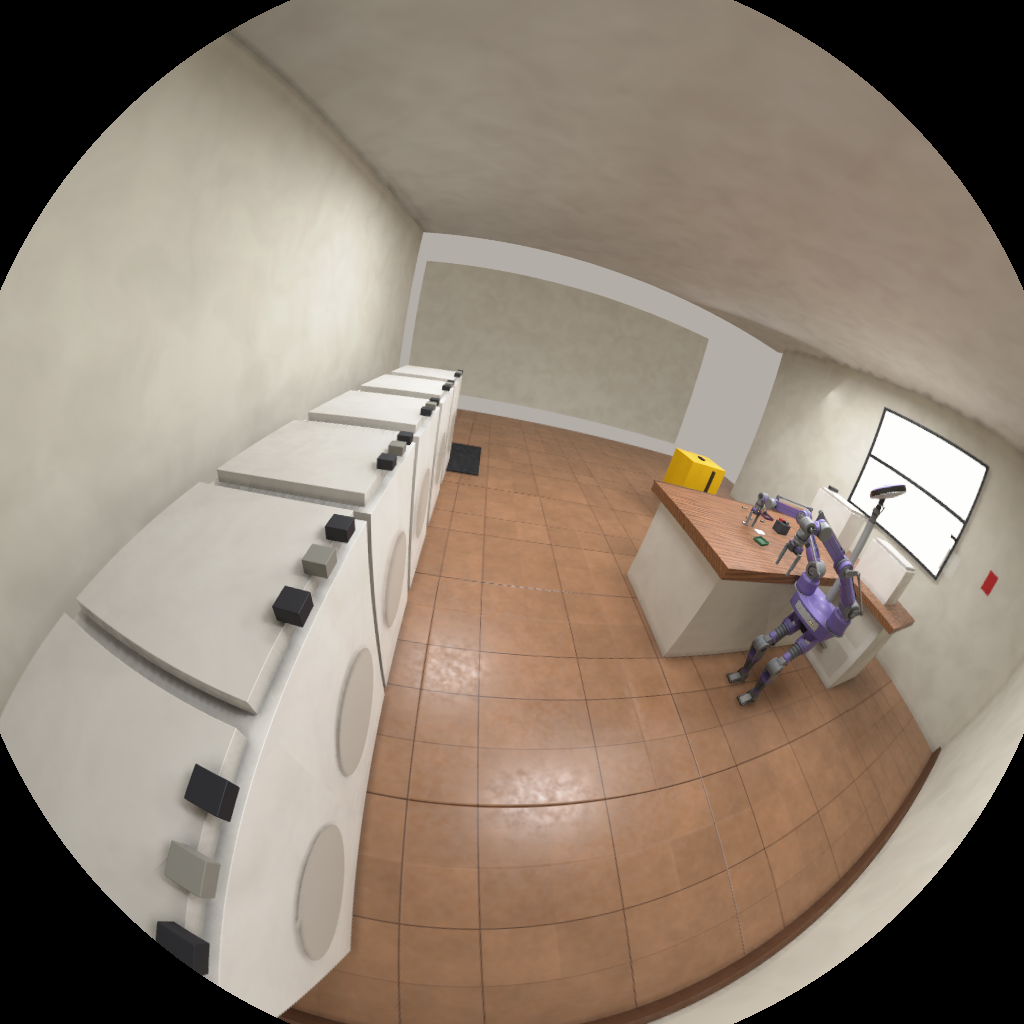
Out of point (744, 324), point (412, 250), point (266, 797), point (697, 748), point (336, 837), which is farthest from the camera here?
point (744, 324)

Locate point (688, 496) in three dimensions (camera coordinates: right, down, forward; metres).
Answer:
(1.329, -0.117, 2.293)

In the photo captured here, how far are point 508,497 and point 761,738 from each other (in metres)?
3.162

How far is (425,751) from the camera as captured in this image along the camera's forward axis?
123.1 cm

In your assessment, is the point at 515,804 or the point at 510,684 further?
the point at 510,684

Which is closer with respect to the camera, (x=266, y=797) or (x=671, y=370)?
(x=266, y=797)

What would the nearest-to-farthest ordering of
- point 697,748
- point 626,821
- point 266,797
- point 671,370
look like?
point 266,797 → point 626,821 → point 697,748 → point 671,370

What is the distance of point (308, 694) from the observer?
0.542 m

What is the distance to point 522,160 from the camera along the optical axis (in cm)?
147.4

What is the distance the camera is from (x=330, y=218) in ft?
4.971

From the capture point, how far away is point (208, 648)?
392mm

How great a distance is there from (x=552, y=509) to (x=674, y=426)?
6.538m

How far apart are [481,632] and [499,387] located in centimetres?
671.5

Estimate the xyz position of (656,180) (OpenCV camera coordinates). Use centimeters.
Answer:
(97.4, -223.5, 131.8)

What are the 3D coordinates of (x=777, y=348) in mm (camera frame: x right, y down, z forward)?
(4899, -3017, 4318)

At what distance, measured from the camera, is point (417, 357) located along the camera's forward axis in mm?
7078

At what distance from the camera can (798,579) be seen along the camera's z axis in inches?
62.20

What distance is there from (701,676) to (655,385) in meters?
7.570

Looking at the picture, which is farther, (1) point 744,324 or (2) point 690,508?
(1) point 744,324

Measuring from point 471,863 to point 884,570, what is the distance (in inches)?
138.37

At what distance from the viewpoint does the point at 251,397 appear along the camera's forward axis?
1.491m

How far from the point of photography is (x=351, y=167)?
1.358 metres

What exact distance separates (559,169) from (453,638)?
3.339 m
